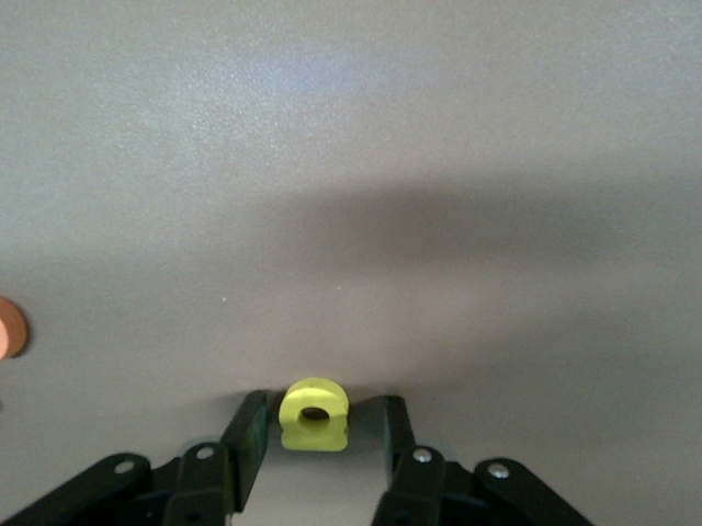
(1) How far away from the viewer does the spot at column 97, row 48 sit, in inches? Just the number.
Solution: 5.3
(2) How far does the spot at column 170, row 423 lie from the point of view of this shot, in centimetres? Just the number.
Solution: 16.2
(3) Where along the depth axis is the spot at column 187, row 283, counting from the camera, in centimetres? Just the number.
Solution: 14.9
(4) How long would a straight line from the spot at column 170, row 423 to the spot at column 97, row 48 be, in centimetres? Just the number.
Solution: 13.3
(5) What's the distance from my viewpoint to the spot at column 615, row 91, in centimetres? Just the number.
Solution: 12.9
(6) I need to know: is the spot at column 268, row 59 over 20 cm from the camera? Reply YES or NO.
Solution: NO.
